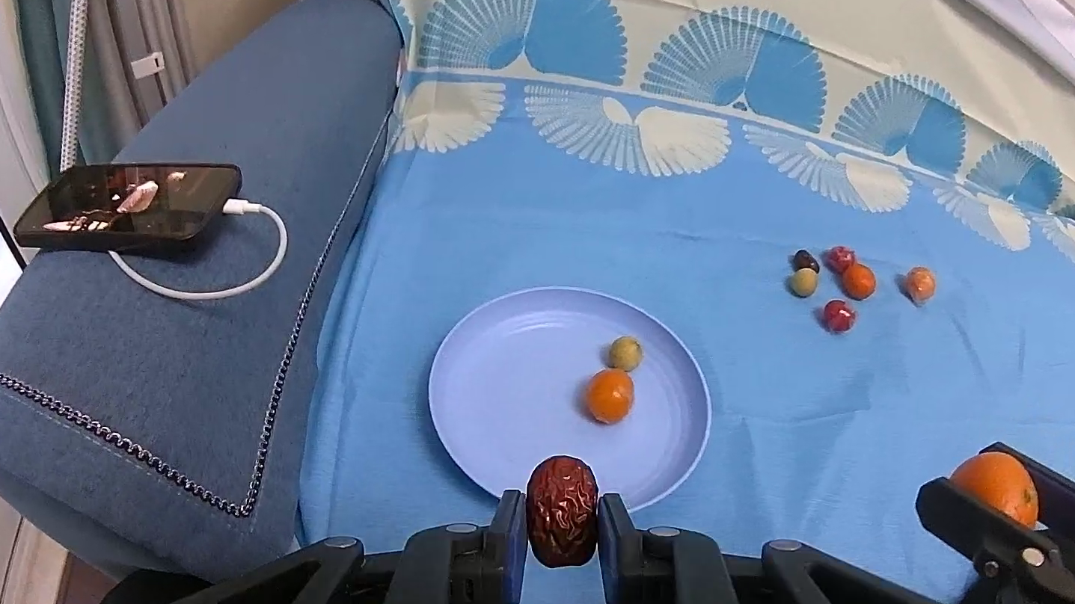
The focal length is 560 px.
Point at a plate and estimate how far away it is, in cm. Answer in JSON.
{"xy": [512, 371], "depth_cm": 41.7}
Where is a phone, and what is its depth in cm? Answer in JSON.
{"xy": [101, 206], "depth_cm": 24.2}
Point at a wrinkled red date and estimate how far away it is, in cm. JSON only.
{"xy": [562, 490], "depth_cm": 14.3}
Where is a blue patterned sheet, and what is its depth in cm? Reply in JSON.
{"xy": [641, 229], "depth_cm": 55.7}
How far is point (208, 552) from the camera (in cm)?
23.3
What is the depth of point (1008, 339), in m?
0.53
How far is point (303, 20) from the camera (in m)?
0.49
